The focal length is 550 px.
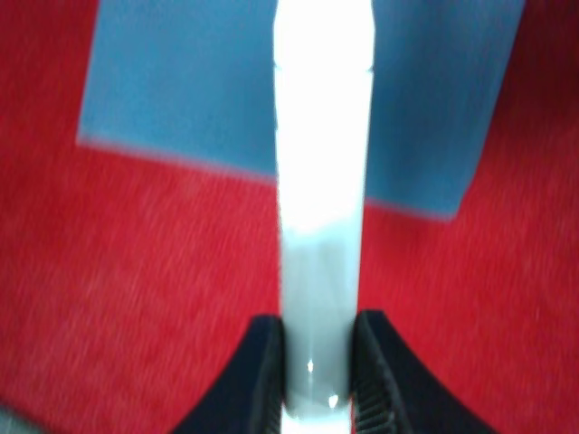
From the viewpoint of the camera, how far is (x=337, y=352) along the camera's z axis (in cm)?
10.9

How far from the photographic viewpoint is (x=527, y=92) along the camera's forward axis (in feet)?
0.78

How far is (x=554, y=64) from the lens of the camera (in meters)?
0.23

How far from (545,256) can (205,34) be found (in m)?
0.18

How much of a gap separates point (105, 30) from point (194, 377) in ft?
0.52

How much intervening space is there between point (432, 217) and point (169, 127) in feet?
0.40

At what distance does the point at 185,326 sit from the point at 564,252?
0.577ft

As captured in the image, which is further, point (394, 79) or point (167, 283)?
point (167, 283)

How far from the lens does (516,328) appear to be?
257 millimetres

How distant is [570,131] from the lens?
9.43 inches

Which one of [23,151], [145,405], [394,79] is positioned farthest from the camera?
[145,405]

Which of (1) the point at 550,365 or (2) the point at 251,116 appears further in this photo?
(1) the point at 550,365

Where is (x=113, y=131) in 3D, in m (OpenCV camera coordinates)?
(-0.071, -0.033, 0.223)

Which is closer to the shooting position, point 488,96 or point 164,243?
point 488,96

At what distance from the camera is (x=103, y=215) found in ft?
0.81

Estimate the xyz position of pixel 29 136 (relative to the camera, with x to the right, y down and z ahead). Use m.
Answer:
(-0.112, -0.033, 0.239)

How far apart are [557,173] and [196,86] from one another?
16.0 centimetres

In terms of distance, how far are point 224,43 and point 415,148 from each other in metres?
0.09

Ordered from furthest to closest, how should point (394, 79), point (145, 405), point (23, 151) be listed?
point (145, 405) → point (23, 151) → point (394, 79)

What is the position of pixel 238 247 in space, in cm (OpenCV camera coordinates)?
(-2.3, 1.5, 25.1)

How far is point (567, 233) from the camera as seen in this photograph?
0.25 metres

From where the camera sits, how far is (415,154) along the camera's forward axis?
0.744 feet

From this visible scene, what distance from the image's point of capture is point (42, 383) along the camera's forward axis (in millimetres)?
262
